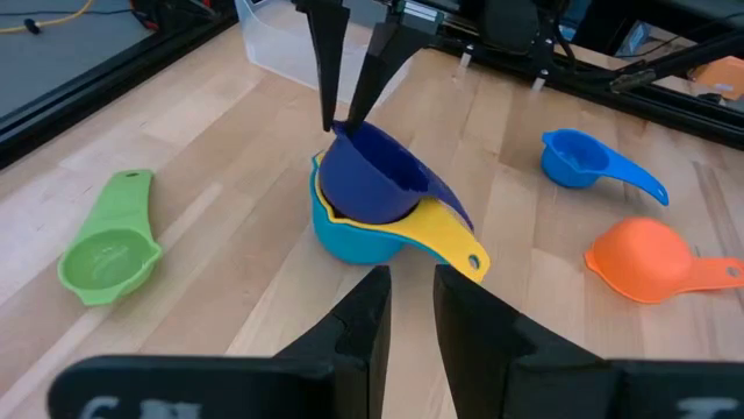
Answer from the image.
* **the dark blue measuring cup at [378, 180] offset from the gripper tips along pointing direction:** 13.0 cm
* **side shift to align with the dark blue measuring cup at [378, 180]:** left 0.9 cm
